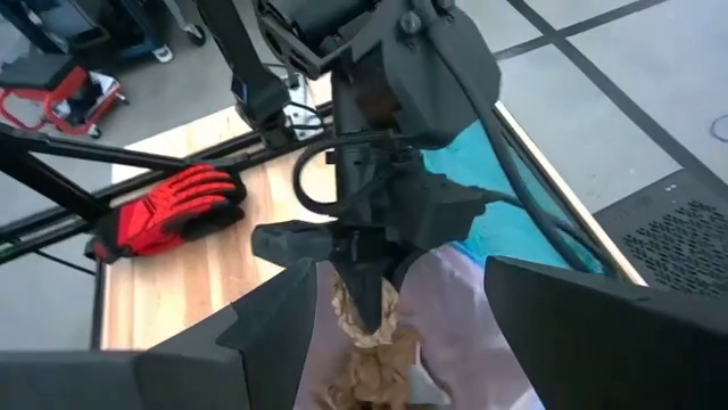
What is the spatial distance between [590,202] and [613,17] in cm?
115.1

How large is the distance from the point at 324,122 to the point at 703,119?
5.457ft

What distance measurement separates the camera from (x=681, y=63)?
165.0 centimetres

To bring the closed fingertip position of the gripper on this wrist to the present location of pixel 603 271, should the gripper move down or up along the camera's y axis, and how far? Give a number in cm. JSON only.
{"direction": "down", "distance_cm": 6.5}

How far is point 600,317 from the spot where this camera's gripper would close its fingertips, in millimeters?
54

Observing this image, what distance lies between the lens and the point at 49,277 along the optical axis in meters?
1.624

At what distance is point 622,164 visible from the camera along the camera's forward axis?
4.728 feet

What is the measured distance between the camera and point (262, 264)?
59.3 centimetres

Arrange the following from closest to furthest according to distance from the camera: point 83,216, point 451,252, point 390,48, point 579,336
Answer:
1. point 579,336
2. point 390,48
3. point 451,252
4. point 83,216

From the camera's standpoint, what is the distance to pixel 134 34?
7.527 feet

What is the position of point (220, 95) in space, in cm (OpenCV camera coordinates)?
(-81.4, -63.0, 205.8)

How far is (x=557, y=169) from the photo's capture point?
1.474 meters

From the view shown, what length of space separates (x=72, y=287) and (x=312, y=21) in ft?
6.166

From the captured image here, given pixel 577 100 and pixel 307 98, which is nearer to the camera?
pixel 307 98

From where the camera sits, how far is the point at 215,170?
65.1 cm

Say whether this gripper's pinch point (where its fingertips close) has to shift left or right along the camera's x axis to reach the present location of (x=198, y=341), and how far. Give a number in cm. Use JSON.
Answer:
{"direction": "left", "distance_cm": 3.9}

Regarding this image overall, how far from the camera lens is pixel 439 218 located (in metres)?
0.233

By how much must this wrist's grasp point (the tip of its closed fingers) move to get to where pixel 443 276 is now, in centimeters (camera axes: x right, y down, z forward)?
(6.1, 4.4, 22.8)

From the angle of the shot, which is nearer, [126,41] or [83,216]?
[83,216]

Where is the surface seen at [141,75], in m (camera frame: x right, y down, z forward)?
(-1.393, -0.820, 2.274)

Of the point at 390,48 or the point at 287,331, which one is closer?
the point at 287,331

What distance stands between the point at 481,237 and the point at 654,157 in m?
1.359

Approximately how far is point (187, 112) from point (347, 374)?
78.96 inches

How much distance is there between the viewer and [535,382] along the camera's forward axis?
8.0 cm

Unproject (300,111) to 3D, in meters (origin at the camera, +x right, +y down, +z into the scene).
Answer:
(-0.127, -0.190, 0.726)

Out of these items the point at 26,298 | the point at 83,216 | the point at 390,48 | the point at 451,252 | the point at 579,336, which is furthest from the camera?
the point at 26,298

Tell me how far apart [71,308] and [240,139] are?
1383mm
